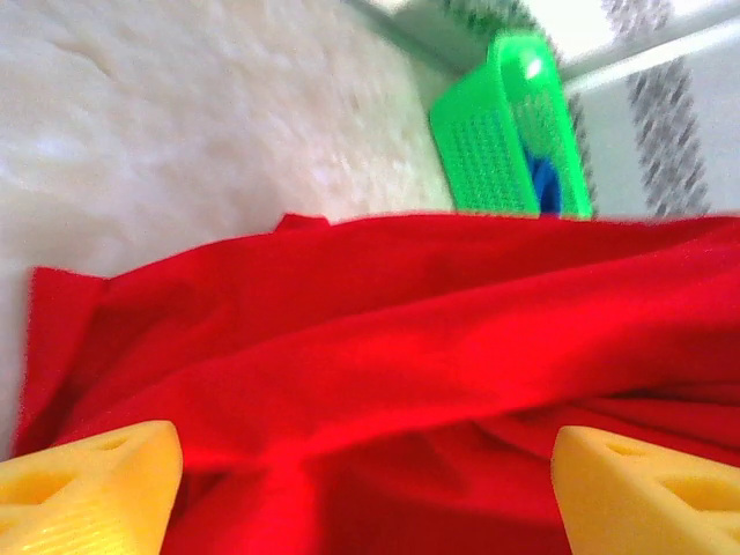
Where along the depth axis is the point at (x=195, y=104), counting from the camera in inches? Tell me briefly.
Depth: 10.9in.
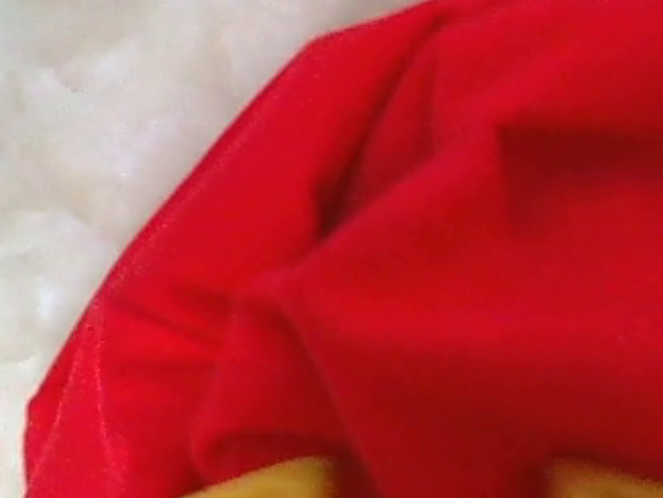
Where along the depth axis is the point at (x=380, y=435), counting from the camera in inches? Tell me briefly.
Depth: 3.5in.
